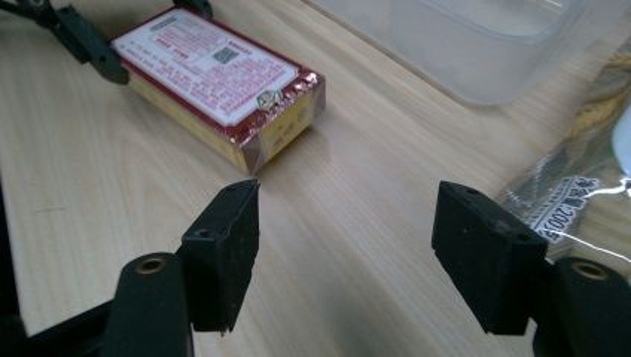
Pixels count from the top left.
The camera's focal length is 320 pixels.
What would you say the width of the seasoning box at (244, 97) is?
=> approx. 6.1 centimeters
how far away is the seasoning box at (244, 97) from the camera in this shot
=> approx. 16.0 centimeters
